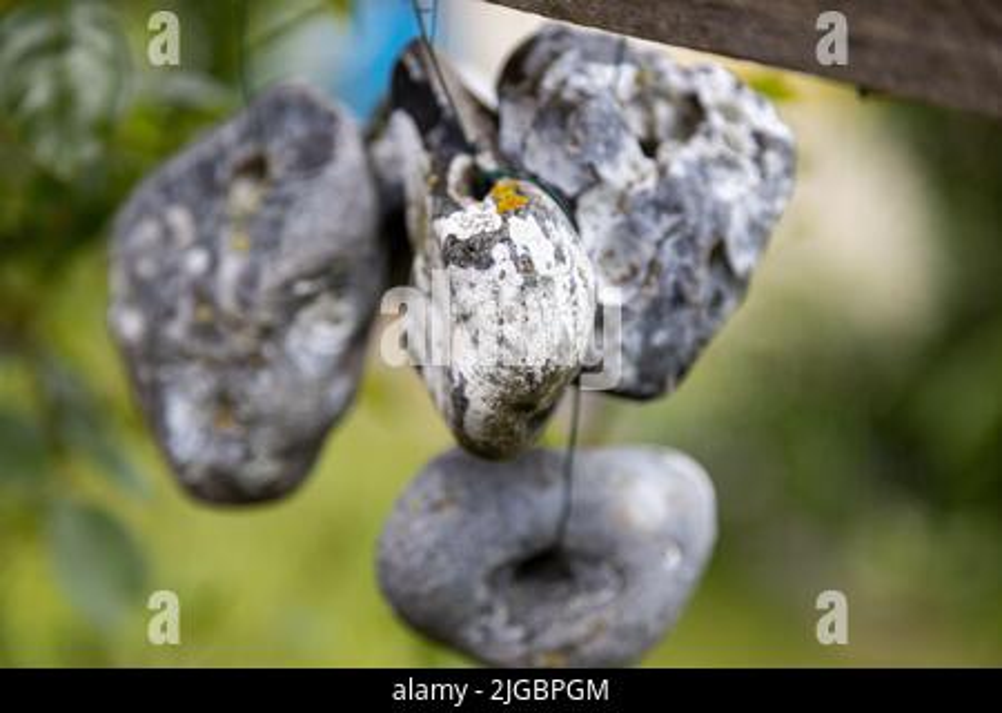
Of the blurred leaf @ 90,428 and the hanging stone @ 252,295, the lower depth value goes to the hanging stone.
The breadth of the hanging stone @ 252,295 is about 48 millimeters.
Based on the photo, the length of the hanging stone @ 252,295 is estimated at 76 millimeters.
